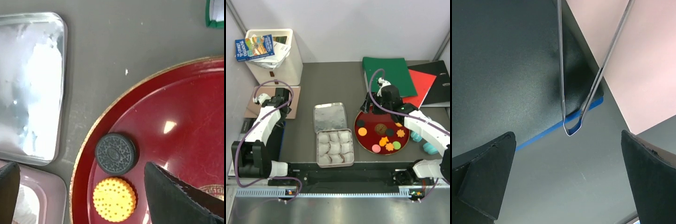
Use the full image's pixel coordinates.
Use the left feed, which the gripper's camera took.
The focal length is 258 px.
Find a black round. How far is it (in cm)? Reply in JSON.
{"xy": [115, 154], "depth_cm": 27.0}
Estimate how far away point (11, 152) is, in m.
0.354
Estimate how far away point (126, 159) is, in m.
0.265
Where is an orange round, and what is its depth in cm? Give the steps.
Pixel: (114, 199)
Endpoints: (114, 177), (114, 222)
Size in pixels = 222 - 177 = 45 px
True size ≈ 4.9 cm
Depth = focal length · true size / size in pixels = 258 · 4.9 / 45 = 28.1 cm
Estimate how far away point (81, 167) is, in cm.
28.5
